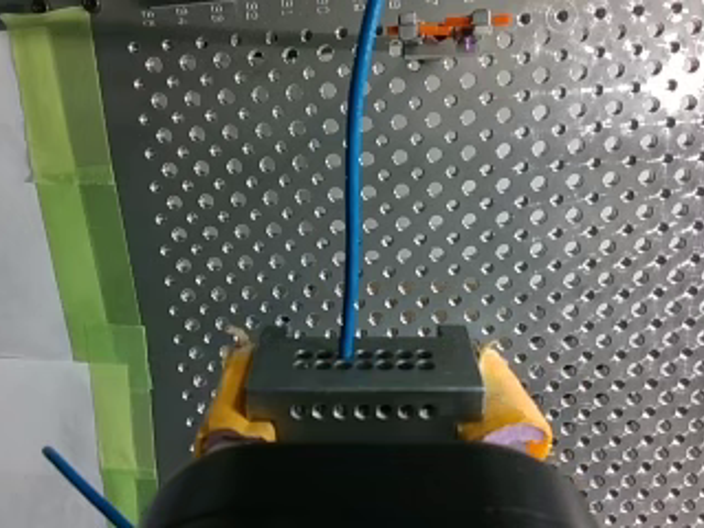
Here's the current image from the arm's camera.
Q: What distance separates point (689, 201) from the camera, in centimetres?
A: The depth is 38.6 centimetres.
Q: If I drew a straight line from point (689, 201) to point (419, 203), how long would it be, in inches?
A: I get 6.1 inches.
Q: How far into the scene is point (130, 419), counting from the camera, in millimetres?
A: Depth: 452 millimetres.
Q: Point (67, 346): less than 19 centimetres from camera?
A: no
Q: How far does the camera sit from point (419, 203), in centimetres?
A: It's about 40.2 centimetres away.
